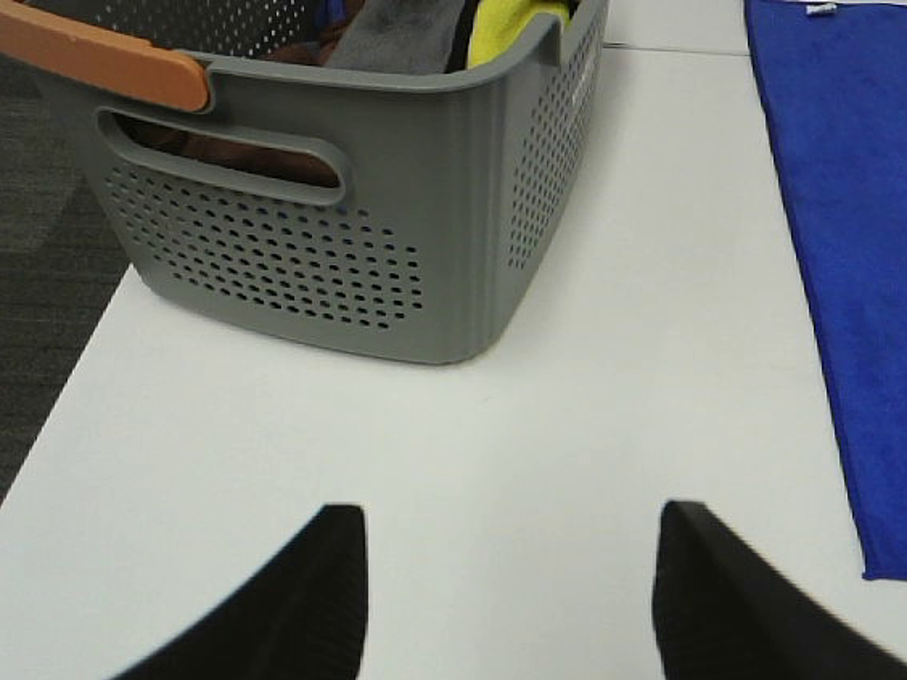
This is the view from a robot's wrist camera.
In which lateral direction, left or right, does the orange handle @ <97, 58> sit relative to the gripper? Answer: Left.
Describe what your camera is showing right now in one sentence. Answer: A grey perforated basket with an orange handle holds several cloths on a white table, with a blue cloth lying flat to the right and two dark gripper fingers in the foreground.
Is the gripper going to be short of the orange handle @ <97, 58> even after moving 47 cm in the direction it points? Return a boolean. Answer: False
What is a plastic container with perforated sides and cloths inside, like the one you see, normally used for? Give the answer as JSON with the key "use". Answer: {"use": "holding and carrying laundry"}
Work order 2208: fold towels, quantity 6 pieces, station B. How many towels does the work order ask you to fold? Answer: The work order asks for 6 towels to be folded.
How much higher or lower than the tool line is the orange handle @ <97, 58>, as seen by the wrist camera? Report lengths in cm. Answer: Up 6.8 cm.
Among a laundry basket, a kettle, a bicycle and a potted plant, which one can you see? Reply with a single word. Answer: Basket
